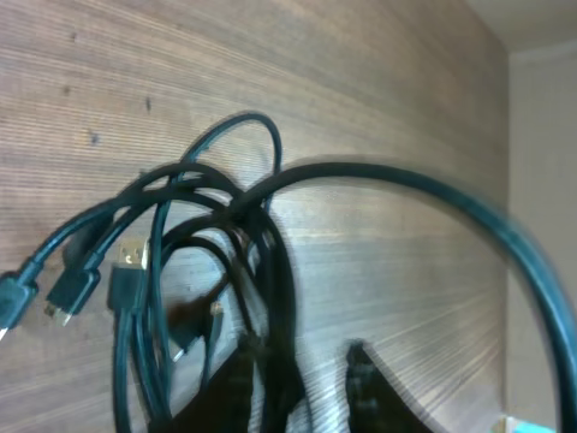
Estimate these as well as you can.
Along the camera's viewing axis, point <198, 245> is 10.5 inches out.
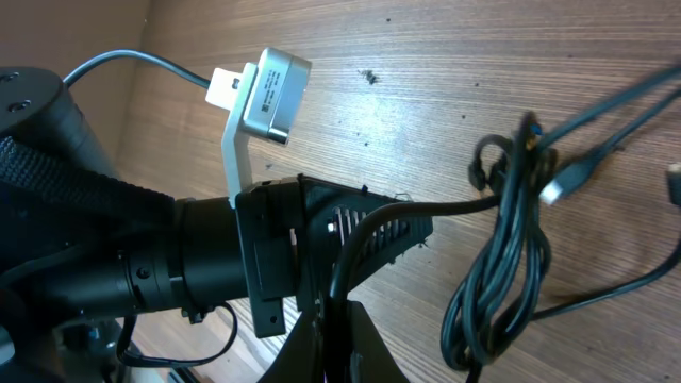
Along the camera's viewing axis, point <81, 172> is 5.2 inches out.
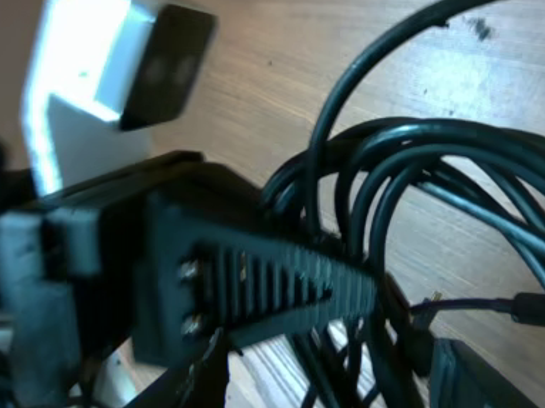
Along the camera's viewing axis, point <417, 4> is 14.1 inches out.
